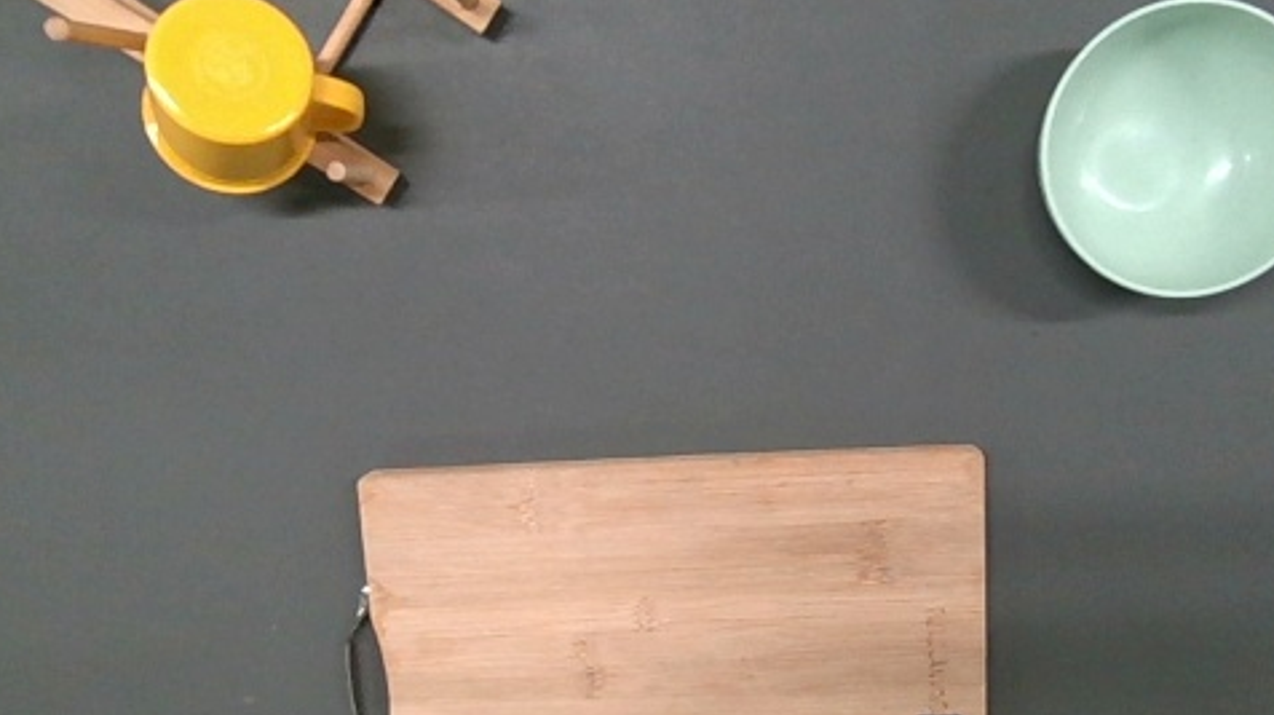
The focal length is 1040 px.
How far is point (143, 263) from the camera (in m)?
0.551
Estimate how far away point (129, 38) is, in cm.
45.2
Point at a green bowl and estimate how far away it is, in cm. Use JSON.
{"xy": [1192, 121], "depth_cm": 50.7}
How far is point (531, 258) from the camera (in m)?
0.543
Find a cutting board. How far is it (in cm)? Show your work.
Location: (667, 665)
Endpoints: (388, 680), (984, 657)
Apparent size = √((984 − 388)² + (680 − 657)²) = 596 px
Real size ≈ 32.3 cm
Depth = focal length × real size / apparent size = 1040 × 32.3 / 596 = 56.4 cm
